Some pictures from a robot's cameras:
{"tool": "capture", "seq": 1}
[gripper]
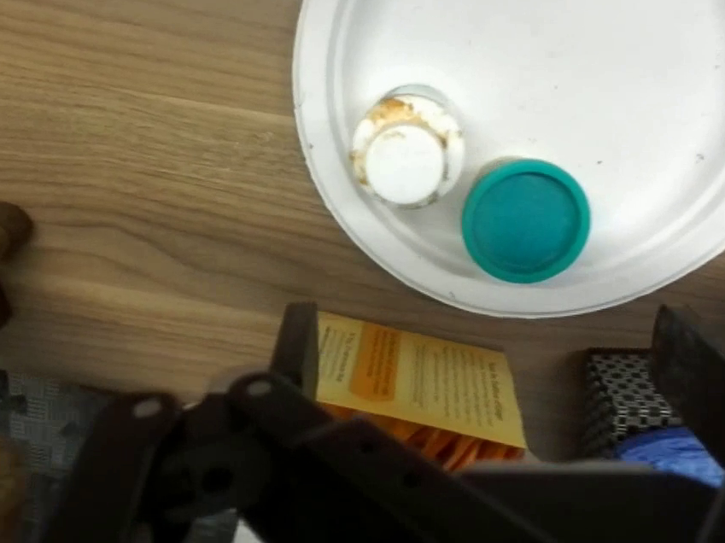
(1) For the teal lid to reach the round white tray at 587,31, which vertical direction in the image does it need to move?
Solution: Up
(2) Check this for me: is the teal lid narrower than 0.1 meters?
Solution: Yes
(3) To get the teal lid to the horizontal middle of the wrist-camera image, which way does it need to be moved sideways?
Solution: Left
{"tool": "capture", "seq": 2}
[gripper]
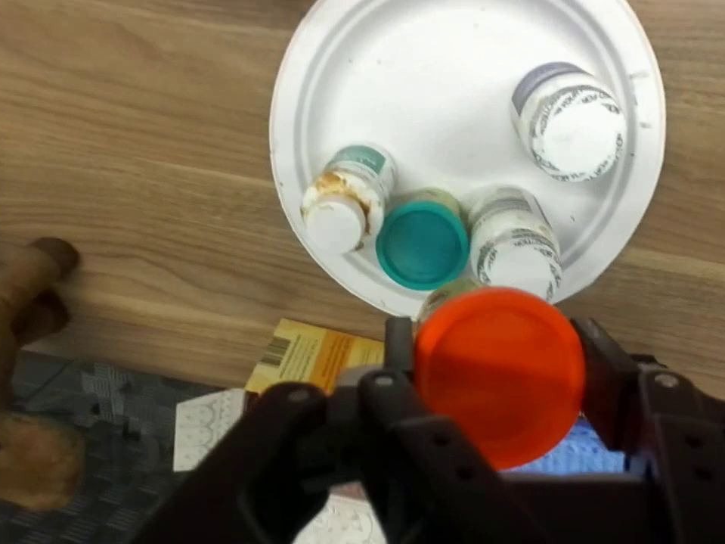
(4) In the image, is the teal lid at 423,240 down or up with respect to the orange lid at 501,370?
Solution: Up
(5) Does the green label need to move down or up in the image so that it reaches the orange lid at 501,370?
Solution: Down
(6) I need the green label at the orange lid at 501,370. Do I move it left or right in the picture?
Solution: Right
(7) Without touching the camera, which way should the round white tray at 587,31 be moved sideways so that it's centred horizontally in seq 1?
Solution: Left
